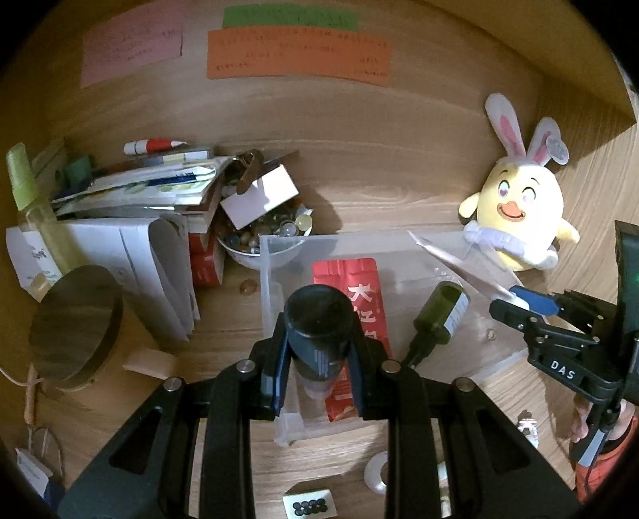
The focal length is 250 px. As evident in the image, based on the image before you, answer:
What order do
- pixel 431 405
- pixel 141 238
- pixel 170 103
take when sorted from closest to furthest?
pixel 431 405 < pixel 141 238 < pixel 170 103

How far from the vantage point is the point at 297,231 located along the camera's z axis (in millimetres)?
260

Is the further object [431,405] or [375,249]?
[375,249]

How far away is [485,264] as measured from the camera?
247 mm

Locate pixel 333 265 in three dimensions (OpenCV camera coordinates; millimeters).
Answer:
(12, 6, 198)

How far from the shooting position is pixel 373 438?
15.5cm

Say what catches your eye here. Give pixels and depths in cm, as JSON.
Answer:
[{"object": "dark green bottle", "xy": [437, 315], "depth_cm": 20.0}, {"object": "black bottle", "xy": [319, 332], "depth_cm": 8.3}]

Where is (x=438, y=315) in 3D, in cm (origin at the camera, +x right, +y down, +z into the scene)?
(10.8, 5.2, 19.9)

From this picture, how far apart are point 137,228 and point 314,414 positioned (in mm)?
189

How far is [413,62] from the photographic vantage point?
0.214 metres

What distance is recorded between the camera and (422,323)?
20.5 cm

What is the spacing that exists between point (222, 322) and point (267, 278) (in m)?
0.097

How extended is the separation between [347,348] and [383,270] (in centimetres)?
18.2

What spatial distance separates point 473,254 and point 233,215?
0.286 metres

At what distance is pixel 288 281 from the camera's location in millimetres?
246

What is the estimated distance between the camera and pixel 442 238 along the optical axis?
25.1 cm

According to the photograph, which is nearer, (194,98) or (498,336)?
(194,98)

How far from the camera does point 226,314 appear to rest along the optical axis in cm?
23.7
